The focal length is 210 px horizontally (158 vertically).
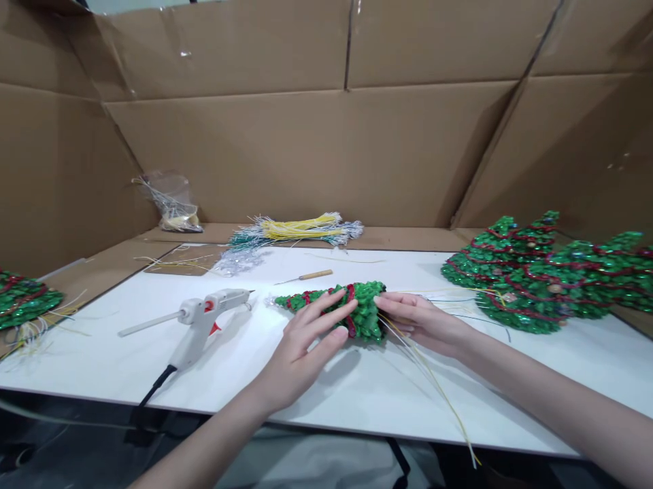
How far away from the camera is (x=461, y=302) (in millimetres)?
379

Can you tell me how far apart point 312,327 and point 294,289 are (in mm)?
167

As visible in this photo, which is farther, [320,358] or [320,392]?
[320,392]

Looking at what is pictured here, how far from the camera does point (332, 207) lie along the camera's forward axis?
654mm

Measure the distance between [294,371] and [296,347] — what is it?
0.03 metres

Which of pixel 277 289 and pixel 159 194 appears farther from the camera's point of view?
pixel 159 194

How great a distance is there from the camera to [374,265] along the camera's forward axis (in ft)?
1.59

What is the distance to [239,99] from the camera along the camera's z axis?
0.47m

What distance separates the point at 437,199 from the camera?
638 mm

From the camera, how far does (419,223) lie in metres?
0.68

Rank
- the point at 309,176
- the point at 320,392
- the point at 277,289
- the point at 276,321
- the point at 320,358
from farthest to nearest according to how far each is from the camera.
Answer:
the point at 309,176 → the point at 277,289 → the point at 276,321 → the point at 320,392 → the point at 320,358

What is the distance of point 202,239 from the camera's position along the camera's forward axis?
1.936ft

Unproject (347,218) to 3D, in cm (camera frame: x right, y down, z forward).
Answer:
(6.3, -10.6, 66.3)

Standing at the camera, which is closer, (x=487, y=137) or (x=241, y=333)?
(x=241, y=333)

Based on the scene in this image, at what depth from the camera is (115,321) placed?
0.30 metres

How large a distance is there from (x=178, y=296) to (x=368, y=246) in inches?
17.48

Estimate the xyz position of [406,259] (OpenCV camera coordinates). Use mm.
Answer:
(183, 46, 513)

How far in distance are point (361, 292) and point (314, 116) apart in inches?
21.21

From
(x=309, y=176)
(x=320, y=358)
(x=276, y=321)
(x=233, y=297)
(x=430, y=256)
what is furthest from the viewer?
(x=309, y=176)

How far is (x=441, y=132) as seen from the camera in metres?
0.53

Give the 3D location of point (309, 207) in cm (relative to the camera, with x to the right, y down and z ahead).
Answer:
(-5.4, -15.2, 65.3)

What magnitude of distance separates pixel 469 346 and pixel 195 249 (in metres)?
0.58

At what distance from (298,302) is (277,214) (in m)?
0.45
